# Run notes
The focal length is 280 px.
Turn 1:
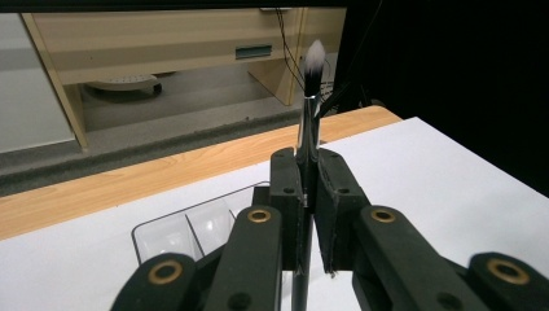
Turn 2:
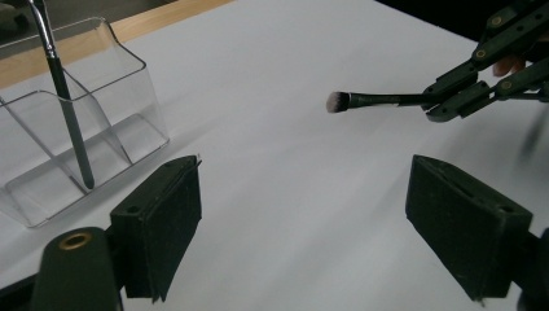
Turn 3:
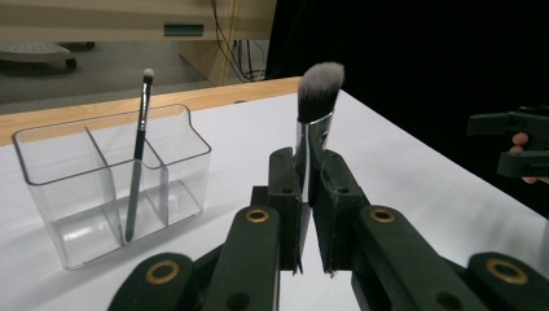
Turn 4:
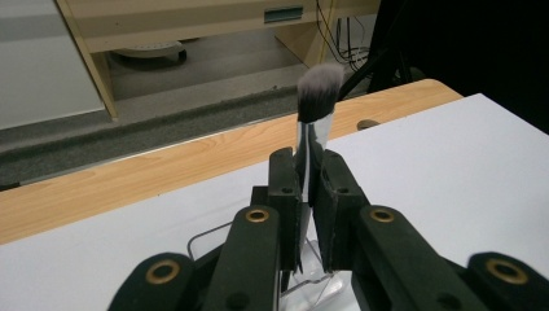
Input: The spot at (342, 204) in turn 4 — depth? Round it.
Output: 3 inches.
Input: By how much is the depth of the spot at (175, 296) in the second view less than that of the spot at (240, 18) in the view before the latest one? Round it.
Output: 55 inches.
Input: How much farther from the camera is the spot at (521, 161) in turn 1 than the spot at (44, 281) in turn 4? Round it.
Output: 29 inches.
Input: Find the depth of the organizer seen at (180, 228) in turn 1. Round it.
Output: 9 inches.
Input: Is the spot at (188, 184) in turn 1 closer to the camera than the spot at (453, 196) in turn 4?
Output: No.
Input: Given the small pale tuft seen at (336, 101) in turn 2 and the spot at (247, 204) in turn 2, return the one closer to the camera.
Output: The small pale tuft seen at (336, 101) in turn 2.
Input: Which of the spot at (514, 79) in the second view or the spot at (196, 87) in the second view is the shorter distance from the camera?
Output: The spot at (514, 79) in the second view.
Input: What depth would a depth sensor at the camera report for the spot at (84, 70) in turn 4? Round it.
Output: 45 inches.
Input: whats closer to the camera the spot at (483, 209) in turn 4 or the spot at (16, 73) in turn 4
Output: The spot at (483, 209) in turn 4.
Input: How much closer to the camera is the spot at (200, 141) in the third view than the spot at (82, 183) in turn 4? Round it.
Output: 4 inches.
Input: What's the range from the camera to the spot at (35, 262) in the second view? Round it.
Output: 8 inches.
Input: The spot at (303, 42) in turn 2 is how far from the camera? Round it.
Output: 16 inches.
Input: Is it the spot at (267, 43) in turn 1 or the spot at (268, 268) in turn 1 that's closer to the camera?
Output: The spot at (268, 268) in turn 1.
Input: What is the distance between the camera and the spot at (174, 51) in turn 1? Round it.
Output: 51 inches.
